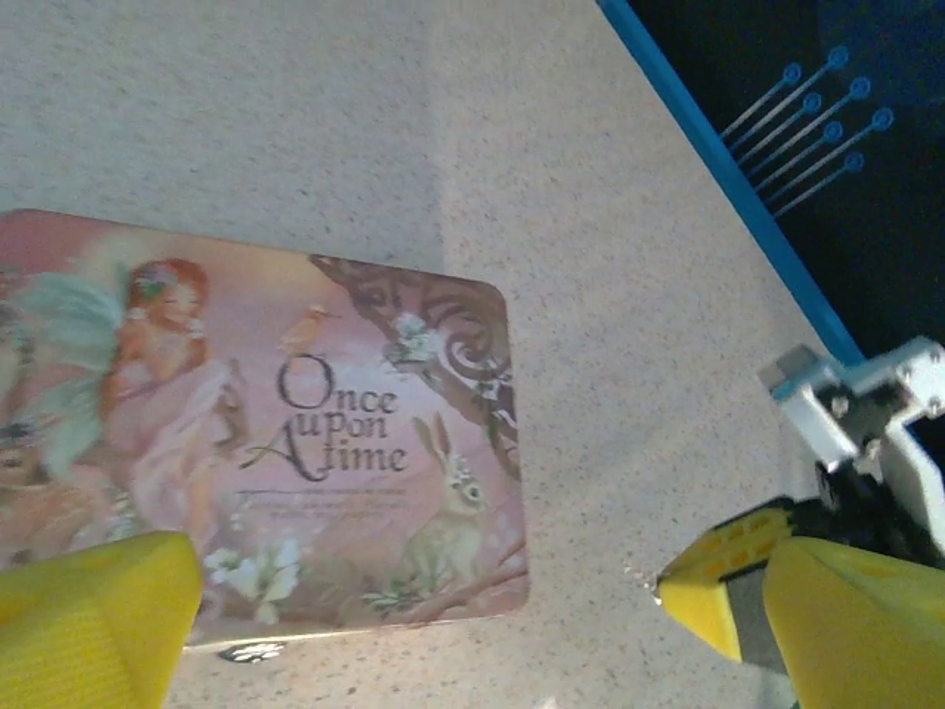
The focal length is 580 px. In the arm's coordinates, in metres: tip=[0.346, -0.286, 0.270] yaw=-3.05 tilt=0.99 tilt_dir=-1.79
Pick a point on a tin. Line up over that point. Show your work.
Tin: at (267, 429)
Going straight down, the gripper lands at: (306, 601)
Offset right in the image ≈ -0.026 m
Offset up in the image ≈ 0.069 m
Image right, in the arm's axes = (cos(yaw), sin(yaw)) = (cos(-3.05), sin(-3.05)) = (-0.996, -0.091)
Image up, in the arm's axes = (-sin(yaw), cos(yaw)) = (0.091, -0.996)
Move = offset right × image right + offset up × image up = -0.026 × (-0.996, -0.091) + 0.069 × (0.091, -0.996) = (0.032, -0.066) m
Goal = tip + move = (0.346, -0.286) + (0.032, -0.066) = (0.378, -0.352) m
Length of the move = √(0.032² + (-0.066)²) = 0.073 m
Lined up already (within 0.02 m)? 0.073 ≥ 0.02, so no
